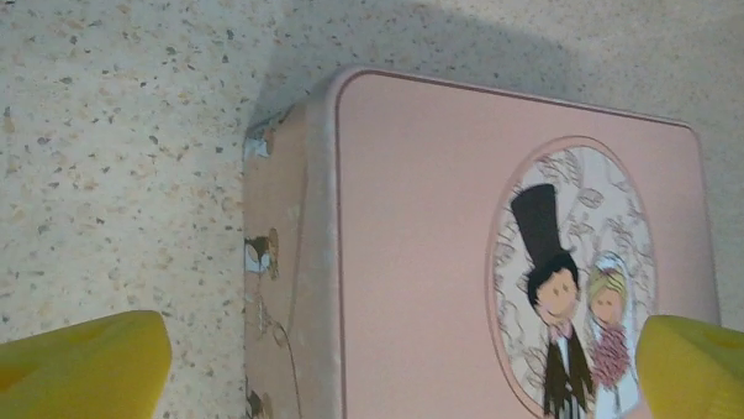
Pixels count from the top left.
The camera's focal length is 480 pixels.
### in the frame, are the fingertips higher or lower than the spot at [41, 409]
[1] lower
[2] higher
2

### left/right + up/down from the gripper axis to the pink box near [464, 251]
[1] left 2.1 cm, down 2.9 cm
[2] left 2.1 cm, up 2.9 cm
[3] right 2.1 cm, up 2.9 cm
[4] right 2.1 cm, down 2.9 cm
4

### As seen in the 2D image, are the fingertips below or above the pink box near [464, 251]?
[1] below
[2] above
1

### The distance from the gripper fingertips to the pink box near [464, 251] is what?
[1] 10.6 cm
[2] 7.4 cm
2

